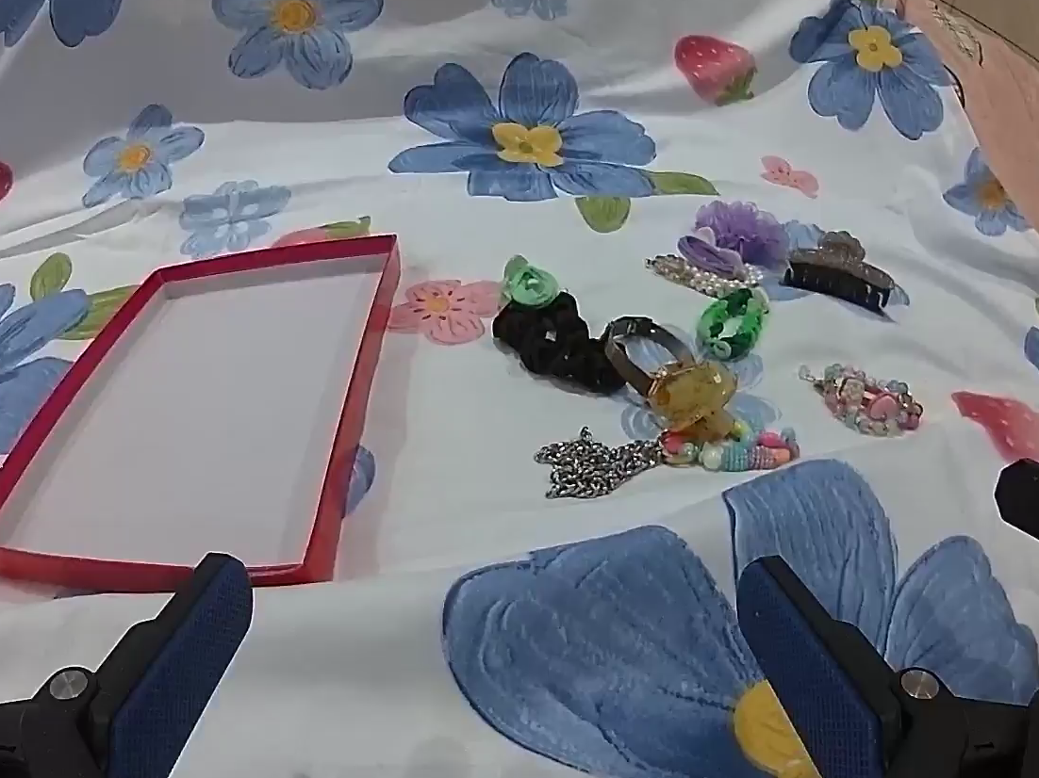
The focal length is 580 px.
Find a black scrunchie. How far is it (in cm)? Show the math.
Location: (554, 345)
Endpoints: (529, 371), (589, 330)
Span in the image = √((589 - 529)² + (371 - 330)²) = 73 px
Actual span ≈ 4.3 cm
Depth = focal length · actual span / span in the image = 580 · 4.3 / 73 = 34.2 cm
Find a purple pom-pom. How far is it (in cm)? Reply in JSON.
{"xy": [738, 228], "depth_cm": 43.3}
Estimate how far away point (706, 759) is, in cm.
15.3
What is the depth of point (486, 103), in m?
0.598
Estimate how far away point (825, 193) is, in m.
0.584
